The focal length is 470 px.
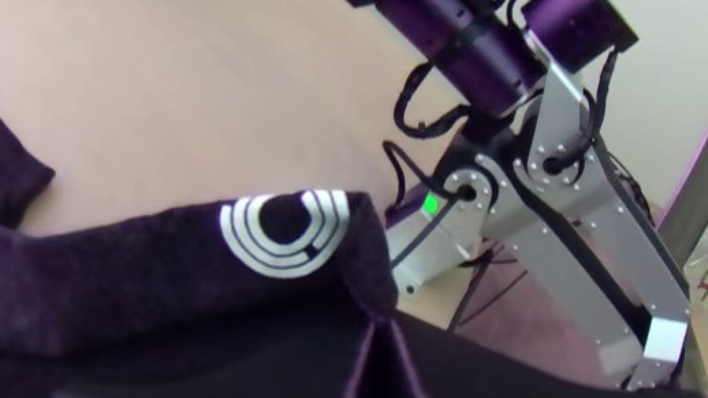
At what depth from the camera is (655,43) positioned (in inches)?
53.42

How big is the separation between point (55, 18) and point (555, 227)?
40.8 cm

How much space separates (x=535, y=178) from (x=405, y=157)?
158 mm

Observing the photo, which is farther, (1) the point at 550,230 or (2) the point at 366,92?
(2) the point at 366,92

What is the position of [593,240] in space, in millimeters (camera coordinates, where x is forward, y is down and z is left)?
(312, 30, -175)

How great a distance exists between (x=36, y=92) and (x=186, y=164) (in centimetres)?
12.1

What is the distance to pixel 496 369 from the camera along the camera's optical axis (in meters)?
0.060

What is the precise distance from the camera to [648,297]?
314 millimetres

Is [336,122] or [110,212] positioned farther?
[336,122]

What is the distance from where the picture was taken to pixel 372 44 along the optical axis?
0.549m

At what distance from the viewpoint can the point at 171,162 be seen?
1.007 ft

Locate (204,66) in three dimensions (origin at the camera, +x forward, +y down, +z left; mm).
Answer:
(365, -109, 124)

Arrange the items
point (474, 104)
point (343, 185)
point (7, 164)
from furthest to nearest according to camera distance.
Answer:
point (343, 185), point (474, 104), point (7, 164)

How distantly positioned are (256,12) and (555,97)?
0.306m

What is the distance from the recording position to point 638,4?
1318 mm

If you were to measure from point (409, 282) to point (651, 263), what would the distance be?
196mm

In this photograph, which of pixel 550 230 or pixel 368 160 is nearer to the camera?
pixel 550 230

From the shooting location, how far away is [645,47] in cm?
137.8

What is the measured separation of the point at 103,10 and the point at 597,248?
16.85 inches

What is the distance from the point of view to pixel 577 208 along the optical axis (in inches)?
11.99

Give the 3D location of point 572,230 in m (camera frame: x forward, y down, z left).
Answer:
(0.317, 0.023, -0.158)

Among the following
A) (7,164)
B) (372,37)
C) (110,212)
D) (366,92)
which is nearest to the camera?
(7,164)

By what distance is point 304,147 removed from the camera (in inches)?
15.54
